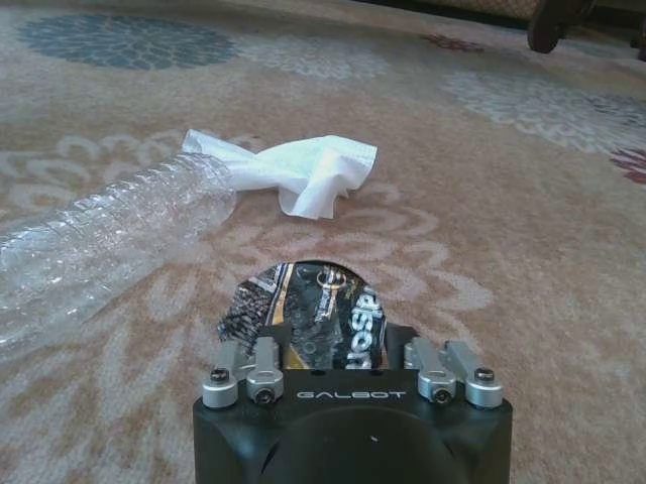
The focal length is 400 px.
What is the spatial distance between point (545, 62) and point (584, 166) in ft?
2.60

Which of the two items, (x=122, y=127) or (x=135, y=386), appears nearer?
(x=135, y=386)

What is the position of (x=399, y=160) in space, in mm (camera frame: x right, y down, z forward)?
(97, -101, 474)

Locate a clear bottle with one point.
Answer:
(101, 242)

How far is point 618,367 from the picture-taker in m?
0.27

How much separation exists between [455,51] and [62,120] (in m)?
0.98

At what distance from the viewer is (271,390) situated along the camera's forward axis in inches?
4.99

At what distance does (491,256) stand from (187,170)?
261 mm

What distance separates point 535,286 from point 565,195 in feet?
0.68

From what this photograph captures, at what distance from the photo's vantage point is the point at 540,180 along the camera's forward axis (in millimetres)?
486

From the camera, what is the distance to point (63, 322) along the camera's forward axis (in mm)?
231

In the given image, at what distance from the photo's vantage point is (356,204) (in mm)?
383

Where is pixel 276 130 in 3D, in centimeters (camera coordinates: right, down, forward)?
(-5.2, -14.2, 49.1)

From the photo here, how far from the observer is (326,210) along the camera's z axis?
0.35 meters

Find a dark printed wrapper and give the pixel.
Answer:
(303,308)

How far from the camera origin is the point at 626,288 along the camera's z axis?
1.107 feet

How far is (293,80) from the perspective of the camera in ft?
2.16

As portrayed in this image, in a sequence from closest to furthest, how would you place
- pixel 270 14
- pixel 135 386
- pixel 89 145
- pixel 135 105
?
pixel 135 386 < pixel 89 145 < pixel 135 105 < pixel 270 14

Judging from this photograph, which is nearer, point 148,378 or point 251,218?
point 148,378

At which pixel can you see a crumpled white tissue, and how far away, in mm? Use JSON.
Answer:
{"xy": [303, 171], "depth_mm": 345}
